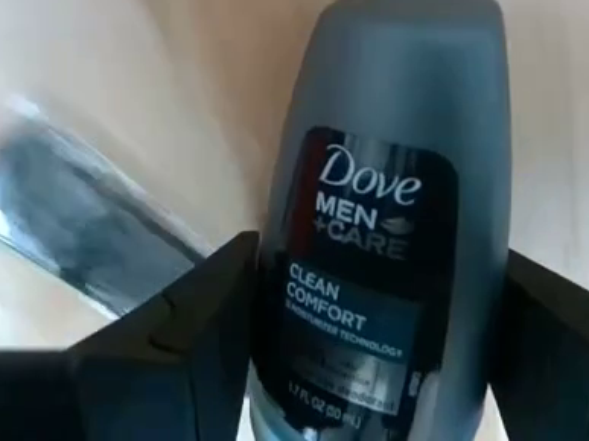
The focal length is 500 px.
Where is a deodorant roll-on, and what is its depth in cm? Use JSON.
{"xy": [382, 250], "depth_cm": 7.3}
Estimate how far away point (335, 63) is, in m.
0.075
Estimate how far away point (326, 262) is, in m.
0.077
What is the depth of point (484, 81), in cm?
7.2
